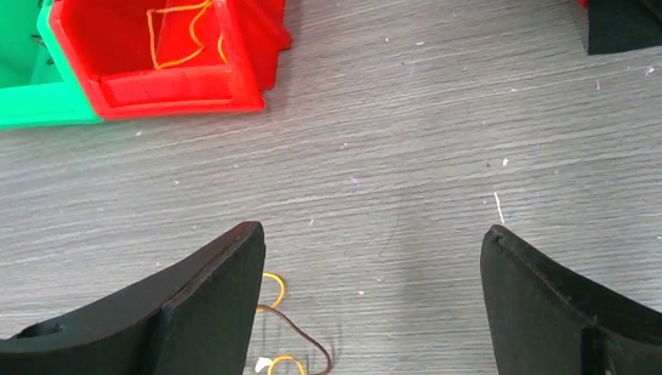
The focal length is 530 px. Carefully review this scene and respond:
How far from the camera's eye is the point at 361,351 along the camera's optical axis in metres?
0.274

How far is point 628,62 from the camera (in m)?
0.258

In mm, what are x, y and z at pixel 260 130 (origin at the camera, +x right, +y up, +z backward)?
(-44, 36, -338)

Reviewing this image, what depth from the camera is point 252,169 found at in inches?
13.05

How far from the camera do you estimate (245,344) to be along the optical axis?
0.135m

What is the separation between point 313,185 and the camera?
12.27 inches

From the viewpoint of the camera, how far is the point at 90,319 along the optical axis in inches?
3.33

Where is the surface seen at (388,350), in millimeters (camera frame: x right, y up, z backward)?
(30, -83, -269)

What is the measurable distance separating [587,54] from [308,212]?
6.99 inches

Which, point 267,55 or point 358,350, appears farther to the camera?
point 267,55

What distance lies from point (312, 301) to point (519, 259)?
0.194 meters

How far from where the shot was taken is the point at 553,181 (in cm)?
25.7

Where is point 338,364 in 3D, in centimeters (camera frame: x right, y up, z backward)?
(0.5, -9.2, -27.7)

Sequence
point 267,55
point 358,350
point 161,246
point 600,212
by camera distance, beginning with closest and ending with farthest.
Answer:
point 600,212
point 358,350
point 267,55
point 161,246

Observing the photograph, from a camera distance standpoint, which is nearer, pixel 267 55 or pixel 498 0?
pixel 498 0

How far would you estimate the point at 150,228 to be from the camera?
350mm

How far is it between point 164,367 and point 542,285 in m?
0.066

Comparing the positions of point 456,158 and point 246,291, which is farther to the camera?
point 456,158

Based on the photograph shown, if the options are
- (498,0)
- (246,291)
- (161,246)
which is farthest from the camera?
(161,246)

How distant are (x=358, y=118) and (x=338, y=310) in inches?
4.37

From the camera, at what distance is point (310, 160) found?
31.7 cm

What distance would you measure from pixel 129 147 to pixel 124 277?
0.090 meters
